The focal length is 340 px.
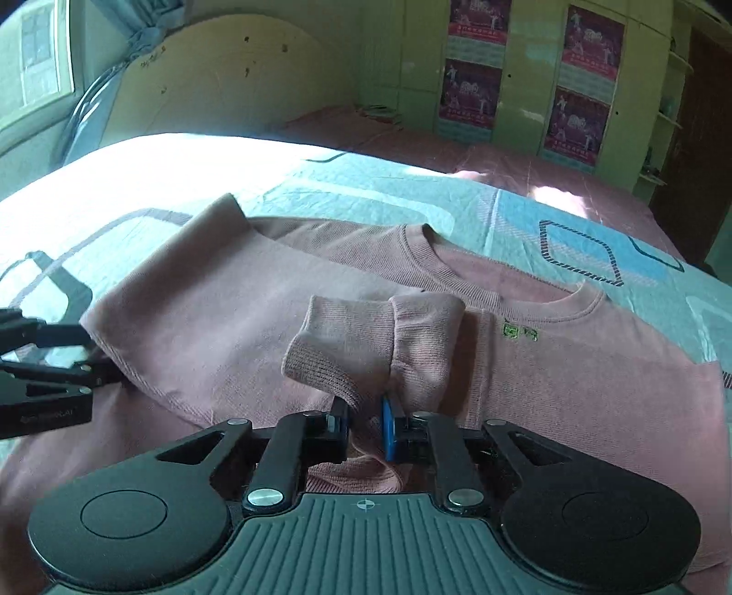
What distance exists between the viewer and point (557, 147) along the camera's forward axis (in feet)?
6.089

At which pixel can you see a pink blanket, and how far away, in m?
(526, 170), 1.303 m

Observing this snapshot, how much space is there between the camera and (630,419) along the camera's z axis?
0.179 m

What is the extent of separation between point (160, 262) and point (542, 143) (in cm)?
242.2

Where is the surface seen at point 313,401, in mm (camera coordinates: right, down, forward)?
(-27, 44, 172)

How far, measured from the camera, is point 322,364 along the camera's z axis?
0.140m

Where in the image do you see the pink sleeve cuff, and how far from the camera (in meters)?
(366, 339), 0.187 meters

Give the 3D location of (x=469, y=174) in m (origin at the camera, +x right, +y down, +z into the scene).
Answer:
(0.370, -0.510, 1.115)

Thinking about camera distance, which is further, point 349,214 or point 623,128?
point 623,128

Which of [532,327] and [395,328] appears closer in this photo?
[395,328]

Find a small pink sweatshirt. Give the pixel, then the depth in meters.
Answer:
[549,366], 0.213 meters

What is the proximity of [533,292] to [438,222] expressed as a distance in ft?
0.445

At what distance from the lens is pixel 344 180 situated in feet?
1.409

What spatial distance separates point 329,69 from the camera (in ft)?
5.572

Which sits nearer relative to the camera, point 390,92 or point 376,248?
point 376,248

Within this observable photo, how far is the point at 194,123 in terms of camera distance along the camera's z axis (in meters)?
1.063

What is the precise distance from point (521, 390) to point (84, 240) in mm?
490

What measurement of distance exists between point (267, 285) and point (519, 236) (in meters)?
0.272

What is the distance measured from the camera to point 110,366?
18.1 centimetres

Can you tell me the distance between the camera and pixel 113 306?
0.670 ft
